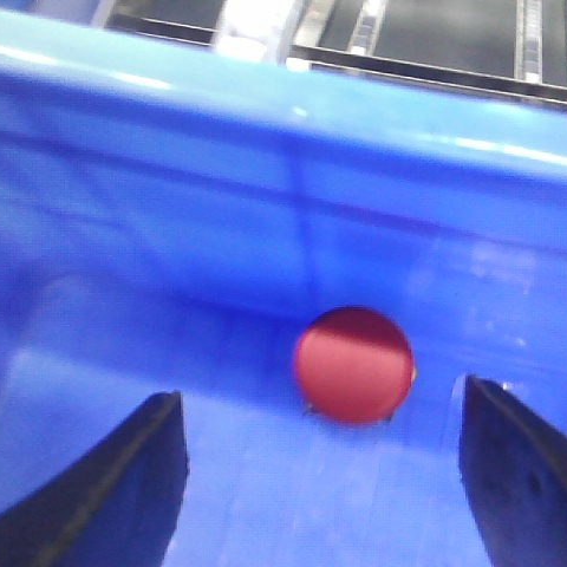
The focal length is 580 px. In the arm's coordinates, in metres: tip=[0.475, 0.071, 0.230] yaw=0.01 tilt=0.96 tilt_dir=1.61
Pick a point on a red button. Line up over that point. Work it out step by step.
Red button: at (353, 357)
Going straight down, the gripper lands at: (339, 547)
Offset right in the image ~ 0.008 m
Offset up in the image ~ 0.040 m
Image right, in the arm's axes = (cos(yaw), sin(yaw)) = (cos(0.01), sin(0.01)) = (1.000, 0.010)
Image up, in the arm's axes = (-sin(yaw), cos(yaw)) = (-0.010, 1.000)
Move = offset right * image right + offset up * image up = 0.008 * (1.000, 0.010) + 0.040 * (-0.010, 1.000) = (0.008, 0.040) m
Target = tip + move = (0.475, 0.071) + (0.008, 0.040) = (0.483, 0.111) m
Length of the move = sqrt(0.008**2 + 0.040**2) = 0.041 m
Lined up before the move (within 0.02 m)? 0.041 >= 0.02, so no
